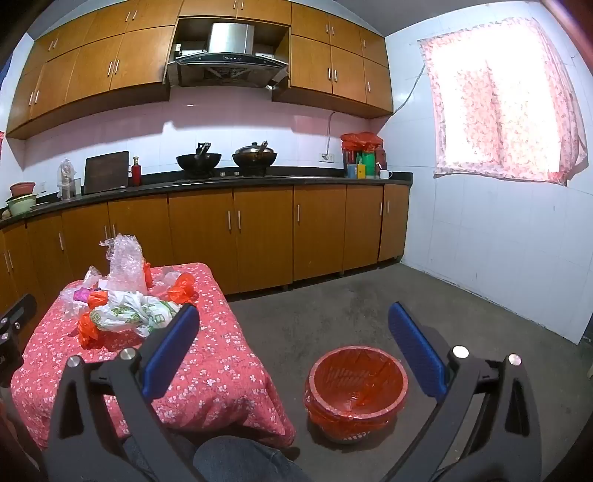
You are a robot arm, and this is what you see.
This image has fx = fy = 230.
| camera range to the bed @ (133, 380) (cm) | Not in view. |
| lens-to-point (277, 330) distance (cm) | 115.7 |
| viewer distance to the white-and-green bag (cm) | 31.1 |
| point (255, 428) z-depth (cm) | 27.8 |
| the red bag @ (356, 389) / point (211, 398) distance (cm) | 56.6 |
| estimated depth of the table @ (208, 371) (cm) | 29.5 |
